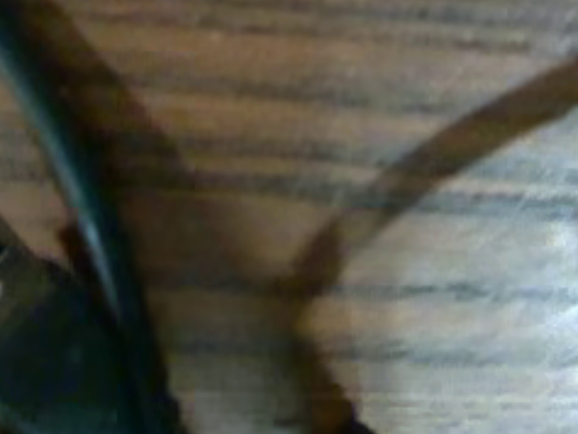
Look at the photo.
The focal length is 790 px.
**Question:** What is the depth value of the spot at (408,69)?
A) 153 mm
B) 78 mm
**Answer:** B

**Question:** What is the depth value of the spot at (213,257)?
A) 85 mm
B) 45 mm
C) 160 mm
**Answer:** A

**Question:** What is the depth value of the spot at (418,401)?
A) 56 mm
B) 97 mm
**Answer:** B

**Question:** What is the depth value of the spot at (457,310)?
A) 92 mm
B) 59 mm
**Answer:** A

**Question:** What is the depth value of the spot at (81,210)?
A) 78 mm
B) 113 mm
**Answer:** A

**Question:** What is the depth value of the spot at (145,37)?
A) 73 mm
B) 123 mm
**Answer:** A

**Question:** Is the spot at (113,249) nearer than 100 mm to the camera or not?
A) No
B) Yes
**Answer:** B

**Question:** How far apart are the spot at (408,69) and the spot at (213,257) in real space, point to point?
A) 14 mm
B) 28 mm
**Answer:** B

